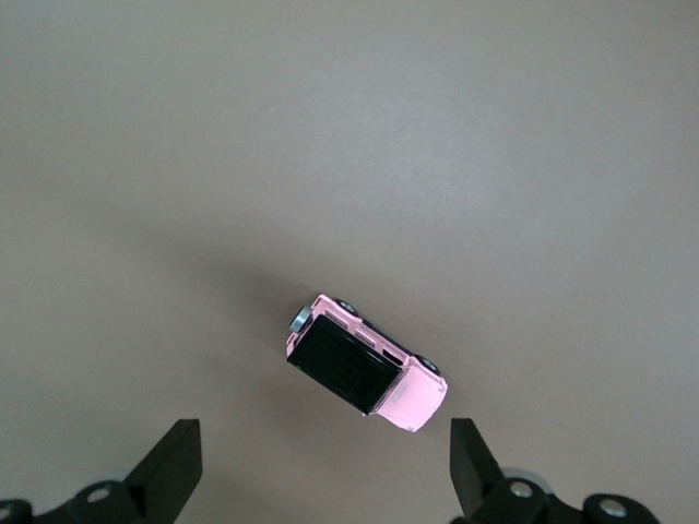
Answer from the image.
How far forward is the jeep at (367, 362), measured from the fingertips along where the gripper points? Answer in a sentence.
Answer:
Counting only the direction the gripper points, the jeep at (367, 362) is ahead of the jaw tips by 5.1 inches.
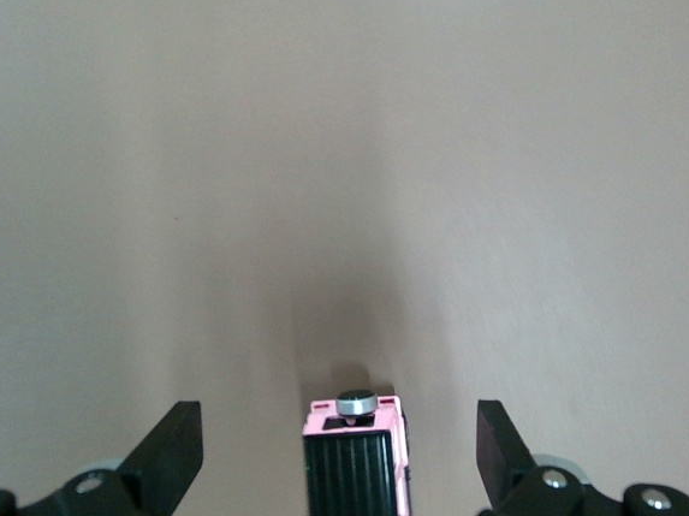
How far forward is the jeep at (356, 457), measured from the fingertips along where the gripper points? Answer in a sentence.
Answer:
Counting only the direction the gripper points, the jeep at (356, 457) is ahead of the jaw tips by 1.4 inches.
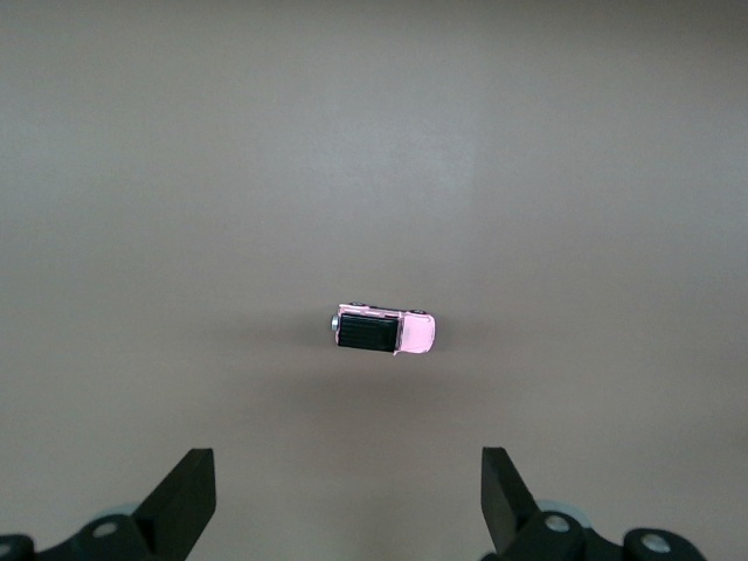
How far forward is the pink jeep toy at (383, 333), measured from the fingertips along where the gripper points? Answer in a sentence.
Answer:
Counting only the direction the gripper points, the pink jeep toy at (383, 333) is ahead of the jaw tips by 15.4 inches.
